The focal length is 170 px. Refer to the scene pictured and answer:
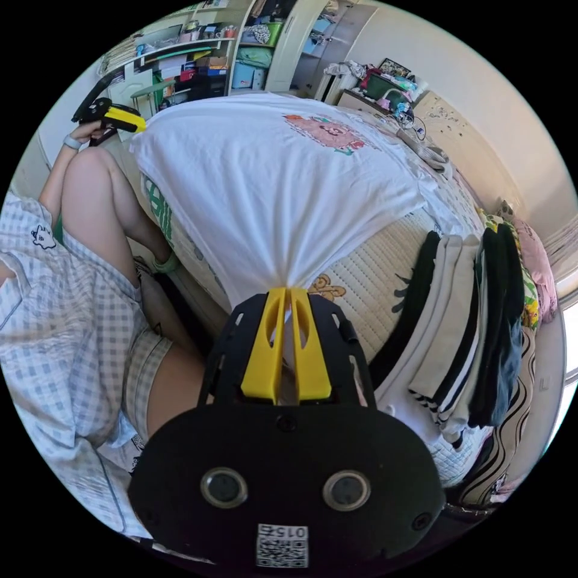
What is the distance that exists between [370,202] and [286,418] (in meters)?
0.337

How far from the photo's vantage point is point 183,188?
21.4 centimetres

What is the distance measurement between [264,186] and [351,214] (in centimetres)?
14.0

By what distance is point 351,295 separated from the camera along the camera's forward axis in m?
0.210

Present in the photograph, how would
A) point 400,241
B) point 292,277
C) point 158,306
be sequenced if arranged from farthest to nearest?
point 158,306, point 400,241, point 292,277

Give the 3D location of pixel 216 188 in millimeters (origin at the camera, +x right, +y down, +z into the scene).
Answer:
(-108, -151, 210)

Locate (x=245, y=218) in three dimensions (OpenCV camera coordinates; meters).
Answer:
(-0.057, -0.096, 0.206)

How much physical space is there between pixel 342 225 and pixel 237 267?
6.28 inches

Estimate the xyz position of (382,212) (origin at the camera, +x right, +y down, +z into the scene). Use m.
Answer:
(0.173, -0.147, 0.269)

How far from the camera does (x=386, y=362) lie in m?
0.184

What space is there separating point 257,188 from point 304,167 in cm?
10.4

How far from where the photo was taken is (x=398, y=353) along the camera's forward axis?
0.184 meters

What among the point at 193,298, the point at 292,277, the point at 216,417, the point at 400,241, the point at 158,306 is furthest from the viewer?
the point at 193,298

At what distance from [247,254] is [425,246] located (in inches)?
13.08

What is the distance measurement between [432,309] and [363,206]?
201 mm

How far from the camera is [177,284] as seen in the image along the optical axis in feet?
2.011

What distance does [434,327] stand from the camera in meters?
0.170

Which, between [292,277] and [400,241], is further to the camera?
[400,241]

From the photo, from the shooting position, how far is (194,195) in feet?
0.694

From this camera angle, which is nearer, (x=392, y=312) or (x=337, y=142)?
(x=392, y=312)

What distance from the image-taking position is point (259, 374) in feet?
0.209

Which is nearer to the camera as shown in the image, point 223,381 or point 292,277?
point 223,381

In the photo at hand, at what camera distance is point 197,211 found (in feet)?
0.700
